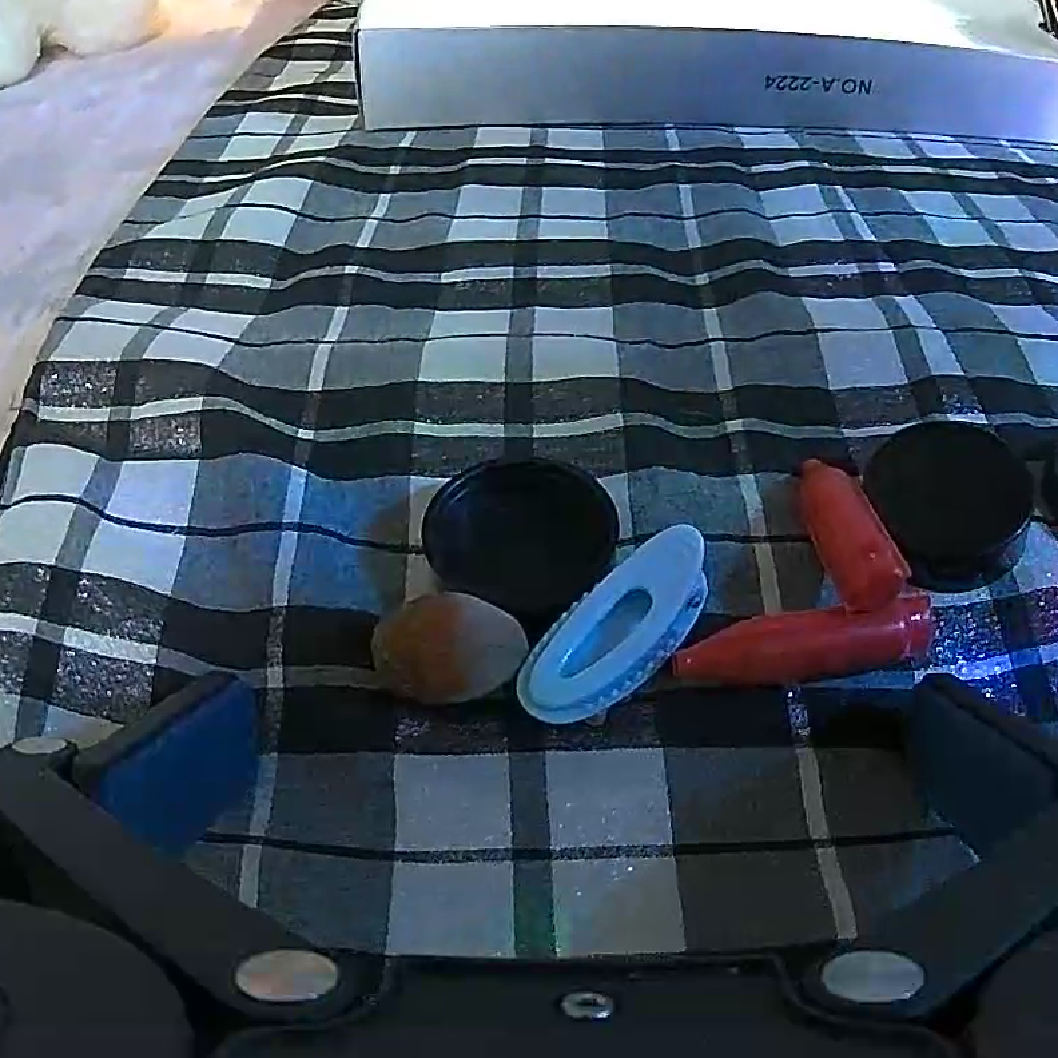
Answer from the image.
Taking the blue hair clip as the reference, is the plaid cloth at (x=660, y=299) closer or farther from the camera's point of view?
farther
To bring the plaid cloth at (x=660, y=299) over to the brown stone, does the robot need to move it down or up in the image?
down
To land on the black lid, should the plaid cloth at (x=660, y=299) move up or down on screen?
down
